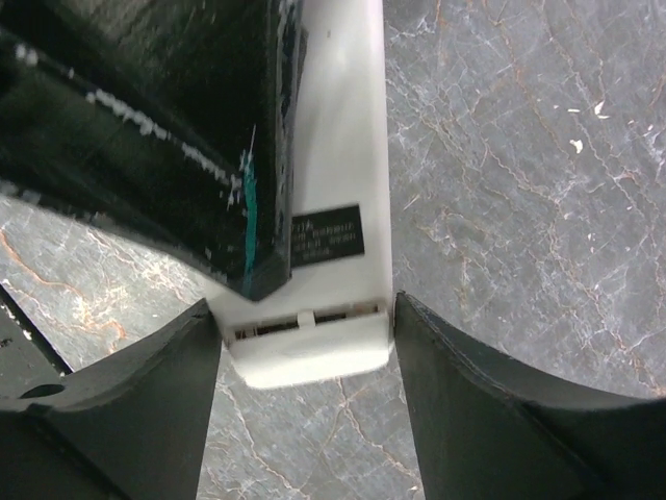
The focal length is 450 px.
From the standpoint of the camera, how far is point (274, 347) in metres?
0.137

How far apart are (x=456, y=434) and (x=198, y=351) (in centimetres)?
6.5

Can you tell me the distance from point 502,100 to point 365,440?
249 millimetres

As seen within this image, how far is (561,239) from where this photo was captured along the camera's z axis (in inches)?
12.35

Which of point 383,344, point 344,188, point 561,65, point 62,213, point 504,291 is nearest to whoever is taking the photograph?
point 62,213

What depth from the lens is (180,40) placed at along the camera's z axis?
0.072m

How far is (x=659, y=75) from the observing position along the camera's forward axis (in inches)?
11.50

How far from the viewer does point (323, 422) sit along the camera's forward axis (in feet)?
1.046

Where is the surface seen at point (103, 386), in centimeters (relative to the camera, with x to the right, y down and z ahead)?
(-3.9, 2.3, 7.3)

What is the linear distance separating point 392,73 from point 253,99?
197mm

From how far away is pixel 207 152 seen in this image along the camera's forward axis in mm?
86

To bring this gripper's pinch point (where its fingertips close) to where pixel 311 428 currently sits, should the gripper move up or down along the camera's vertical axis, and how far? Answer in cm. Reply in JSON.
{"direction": "down", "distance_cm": 10.9}

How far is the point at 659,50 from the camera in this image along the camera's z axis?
287mm

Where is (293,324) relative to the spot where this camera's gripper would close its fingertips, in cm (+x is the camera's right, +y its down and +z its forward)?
(-0.3, 0.4, -1.7)

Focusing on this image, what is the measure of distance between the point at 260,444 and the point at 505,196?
0.777ft

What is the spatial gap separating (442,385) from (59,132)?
8.7 cm

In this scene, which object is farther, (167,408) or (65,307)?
(65,307)

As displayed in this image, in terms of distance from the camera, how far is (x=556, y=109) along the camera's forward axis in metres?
0.285

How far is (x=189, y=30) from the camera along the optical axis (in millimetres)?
71

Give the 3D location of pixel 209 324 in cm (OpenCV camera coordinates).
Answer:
(-3.5, 2.1, 12.6)

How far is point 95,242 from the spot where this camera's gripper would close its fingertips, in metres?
0.165

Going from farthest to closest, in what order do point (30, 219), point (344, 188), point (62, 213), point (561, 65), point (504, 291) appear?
point (504, 291)
point (561, 65)
point (30, 219)
point (344, 188)
point (62, 213)

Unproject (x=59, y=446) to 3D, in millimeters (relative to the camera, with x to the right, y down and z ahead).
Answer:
(-33, 24, 52)

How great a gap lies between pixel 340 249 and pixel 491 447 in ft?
0.196

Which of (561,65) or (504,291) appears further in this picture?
(504,291)

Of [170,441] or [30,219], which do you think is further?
[30,219]

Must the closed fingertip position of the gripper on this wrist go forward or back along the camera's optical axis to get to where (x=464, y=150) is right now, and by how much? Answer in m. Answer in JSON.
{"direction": "forward", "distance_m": 0.131}
